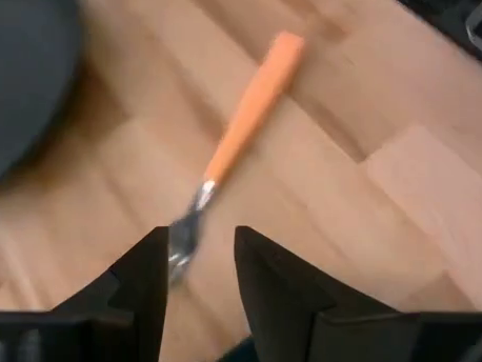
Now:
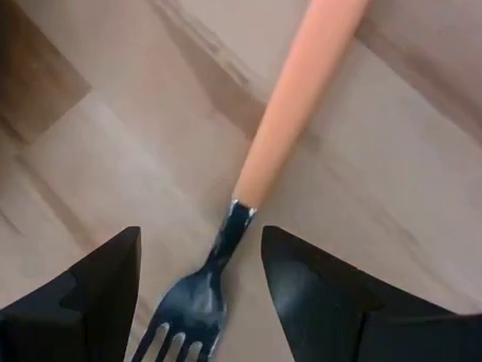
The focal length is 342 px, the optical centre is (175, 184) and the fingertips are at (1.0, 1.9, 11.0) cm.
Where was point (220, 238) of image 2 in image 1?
[194, 199]
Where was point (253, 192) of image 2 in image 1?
[216, 174]
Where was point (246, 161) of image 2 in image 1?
[214, 156]
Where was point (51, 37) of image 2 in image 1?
[113, 88]
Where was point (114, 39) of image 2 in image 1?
[147, 89]
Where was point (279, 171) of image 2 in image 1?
[228, 163]
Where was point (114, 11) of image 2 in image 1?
[149, 74]
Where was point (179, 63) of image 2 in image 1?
[182, 103]
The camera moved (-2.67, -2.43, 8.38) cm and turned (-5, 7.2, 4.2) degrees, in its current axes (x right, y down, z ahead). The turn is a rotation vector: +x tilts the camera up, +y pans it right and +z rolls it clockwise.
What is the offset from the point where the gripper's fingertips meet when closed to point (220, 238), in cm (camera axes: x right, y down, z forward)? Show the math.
Match in image 1: (194, 199)
Lens distortion: small
With the camera's turn undone = (194, 199) rotated by (5, -7.2, -4.2) degrees = (151, 169)
Parallax in x = 151 − 220 = -69 px
Pixels from centre = 151 − 175 = -24 px
Depth = (focal length × move right − pixels from centre × move ahead) / parallax = (342 × (-2.67) − (-24) × 8.38) / (-69) = (-913.14 − (-201.12)) / (-69) = -712.02 / (-69) = 10.3 cm
Right of the camera = (x − centre x) × depth / focal length = (220 − 175) × 10.3 / 342 = 1.4 cm
Down from the camera = (y − centre y) × depth / focal length = (238 − 184) × 10.3 / 342 = 1.6 cm
From the fingertips = (right, down, depth) − fingertips = (1.4, 1.6, 10.3) − (1.0, 1.9, 11.0) = (0.4, -0.3, -0.7) cm
Would the fingertips close on that exact spot? yes
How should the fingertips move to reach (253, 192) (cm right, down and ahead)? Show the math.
Match in image 1: (216, 174)
Lens distortion: small
With the camera's turn undone = (216, 174) rotated by (5, -7.2, -4.2) degrees = (171, 143)
Parallax in x = 171 − 253 = -82 px
Pixels from centre = 171 − 175 = -4 px
Depth = (focal length × move right − pixels from centre × move ahead) / parallax = (342 × (-2.67) − (-4) × 8.38) / (-82) = (-913.14 − (-33.52)) / (-82) = -879.62 / (-82) = 10.7 cm
Right of the camera = (x − centre x) × depth / focal length = (253 − 175) × 10.7 / 342 = 2.4 cm
Down from the camera = (y − centre y) × depth / focal length = (192 − 184) × 10.7 / 342 = 0.3 cm
From the fingertips = (right, down, depth) − fingertips = (2.4, 0.3, 10.7) − (1.0, 1.9, 11.0) = (1.4, -1.6, -0.3) cm
Would the fingertips close on that exact spot? maybe
